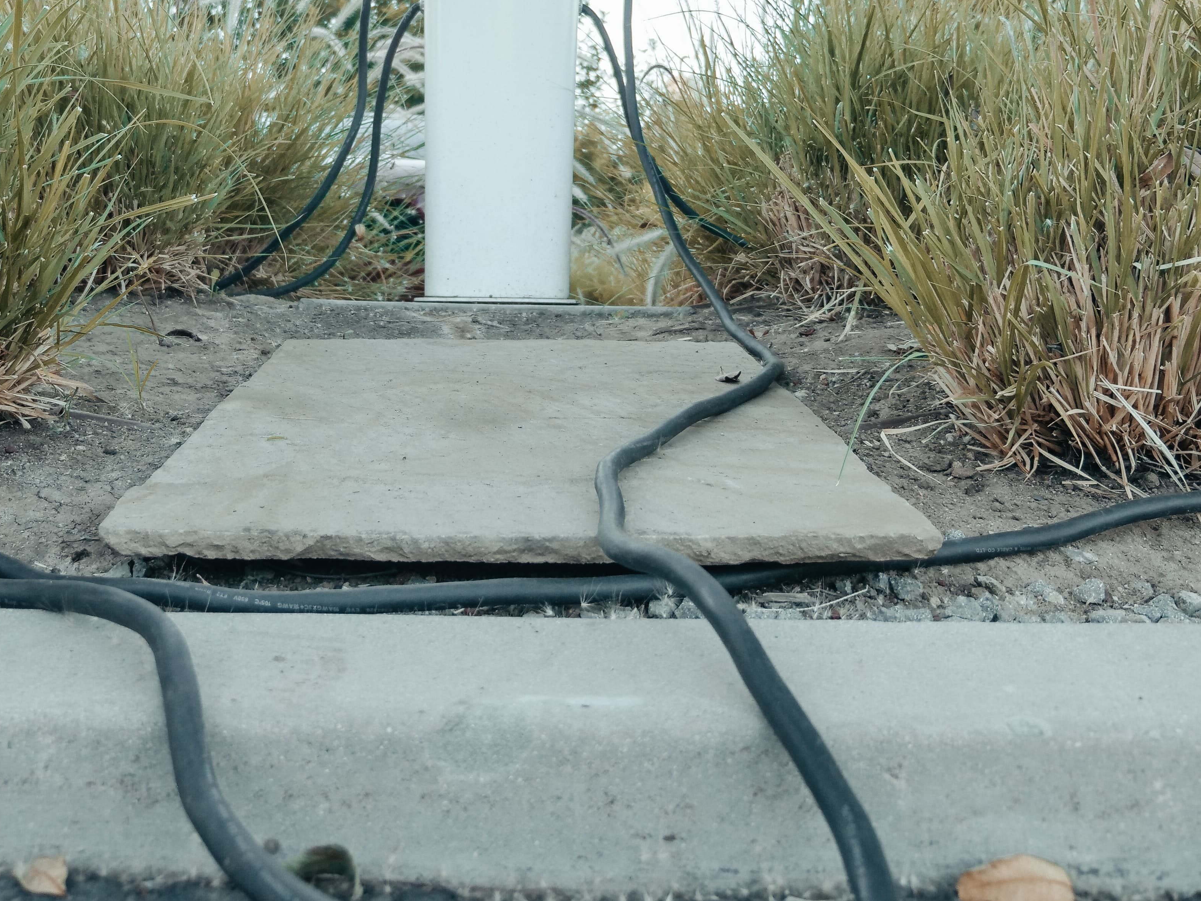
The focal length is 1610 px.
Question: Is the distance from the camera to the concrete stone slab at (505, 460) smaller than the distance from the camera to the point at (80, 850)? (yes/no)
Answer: No

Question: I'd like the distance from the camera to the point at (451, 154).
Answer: 2.97 m

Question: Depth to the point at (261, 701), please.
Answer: 1.37 m

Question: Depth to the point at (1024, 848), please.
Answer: 1.35 m

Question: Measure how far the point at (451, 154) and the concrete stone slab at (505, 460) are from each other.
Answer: 1.19 m

